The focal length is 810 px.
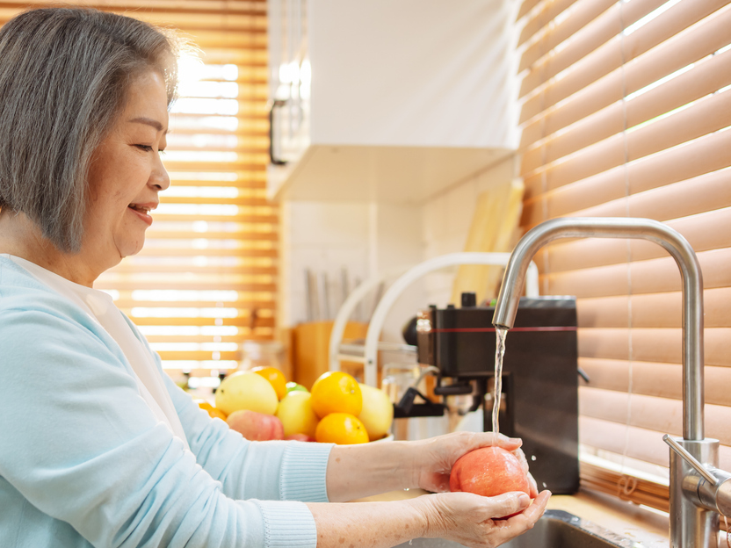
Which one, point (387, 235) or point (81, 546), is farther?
point (387, 235)

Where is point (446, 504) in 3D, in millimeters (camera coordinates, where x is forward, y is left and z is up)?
(837, -84, -239)

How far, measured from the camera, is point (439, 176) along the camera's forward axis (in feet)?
7.00

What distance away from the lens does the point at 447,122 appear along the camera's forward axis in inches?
68.7

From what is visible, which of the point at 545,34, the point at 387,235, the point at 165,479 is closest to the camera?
the point at 165,479

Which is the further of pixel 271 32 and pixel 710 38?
pixel 271 32

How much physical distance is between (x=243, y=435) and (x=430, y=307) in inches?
15.1

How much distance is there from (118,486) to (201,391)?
6.66ft

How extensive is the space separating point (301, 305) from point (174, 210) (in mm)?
577

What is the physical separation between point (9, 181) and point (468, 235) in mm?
1231

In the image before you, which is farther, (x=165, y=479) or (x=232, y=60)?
(x=232, y=60)

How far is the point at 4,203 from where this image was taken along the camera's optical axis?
0.87m

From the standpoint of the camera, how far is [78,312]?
0.77 meters

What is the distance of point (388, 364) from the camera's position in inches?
77.2

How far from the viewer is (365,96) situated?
1718mm

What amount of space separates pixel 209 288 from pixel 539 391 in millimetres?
1750

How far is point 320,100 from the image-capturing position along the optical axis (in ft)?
5.58

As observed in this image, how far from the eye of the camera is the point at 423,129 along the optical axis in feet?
5.72

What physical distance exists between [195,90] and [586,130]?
178 centimetres

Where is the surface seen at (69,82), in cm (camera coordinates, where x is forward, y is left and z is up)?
(82, 31, 20)

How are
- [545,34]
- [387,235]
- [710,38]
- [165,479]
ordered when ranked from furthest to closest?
[387,235] > [545,34] > [710,38] > [165,479]

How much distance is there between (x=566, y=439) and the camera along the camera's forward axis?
132 centimetres

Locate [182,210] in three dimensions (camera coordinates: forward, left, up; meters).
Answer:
(2.84, 0.65, 0.23)
